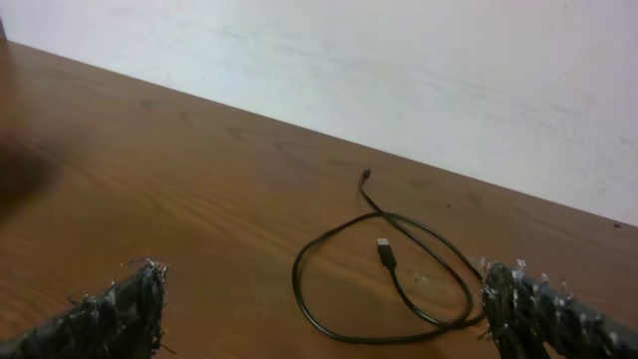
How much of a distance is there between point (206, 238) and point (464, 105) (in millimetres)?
452

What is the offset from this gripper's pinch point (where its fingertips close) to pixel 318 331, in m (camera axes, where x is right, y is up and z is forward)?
(0.002, -0.093, 0.174)

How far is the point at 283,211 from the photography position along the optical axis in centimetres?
40.0

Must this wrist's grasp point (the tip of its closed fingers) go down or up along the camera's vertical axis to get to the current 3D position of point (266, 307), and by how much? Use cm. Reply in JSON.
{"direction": "down", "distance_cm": 7.8}

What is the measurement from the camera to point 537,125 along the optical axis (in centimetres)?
51.5

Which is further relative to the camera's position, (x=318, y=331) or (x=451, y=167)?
(x=451, y=167)

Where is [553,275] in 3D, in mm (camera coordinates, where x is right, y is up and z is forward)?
(285, -117, 384)

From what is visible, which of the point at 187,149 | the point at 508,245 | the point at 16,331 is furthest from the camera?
the point at 187,149

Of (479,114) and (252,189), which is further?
(479,114)

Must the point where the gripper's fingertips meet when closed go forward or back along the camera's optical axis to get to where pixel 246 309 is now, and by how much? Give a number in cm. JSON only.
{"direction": "forward", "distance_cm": 18.1}

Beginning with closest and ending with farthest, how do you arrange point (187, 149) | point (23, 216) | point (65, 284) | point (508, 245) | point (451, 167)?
point (65, 284) → point (23, 216) → point (508, 245) → point (187, 149) → point (451, 167)

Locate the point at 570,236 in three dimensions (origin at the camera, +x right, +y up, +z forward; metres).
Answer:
(0.370, -0.085, 0.466)

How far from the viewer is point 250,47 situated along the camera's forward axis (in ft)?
2.004

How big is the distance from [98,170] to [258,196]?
0.676 ft

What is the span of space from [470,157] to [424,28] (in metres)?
0.231

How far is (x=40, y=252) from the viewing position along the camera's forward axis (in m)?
0.286

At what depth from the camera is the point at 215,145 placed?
518 millimetres

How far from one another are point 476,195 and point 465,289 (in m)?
0.229

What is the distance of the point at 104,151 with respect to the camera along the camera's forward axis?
1.464ft

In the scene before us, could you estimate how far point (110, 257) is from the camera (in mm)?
295

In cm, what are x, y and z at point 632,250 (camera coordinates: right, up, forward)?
(45.5, -10.4, 46.2)

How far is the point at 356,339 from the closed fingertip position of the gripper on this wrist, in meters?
0.202

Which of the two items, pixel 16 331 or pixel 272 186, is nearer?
pixel 16 331

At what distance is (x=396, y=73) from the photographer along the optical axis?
0.550 m

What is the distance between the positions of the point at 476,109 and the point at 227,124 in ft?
1.418

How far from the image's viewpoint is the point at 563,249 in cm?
43.5

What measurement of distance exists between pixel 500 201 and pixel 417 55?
0.275 m
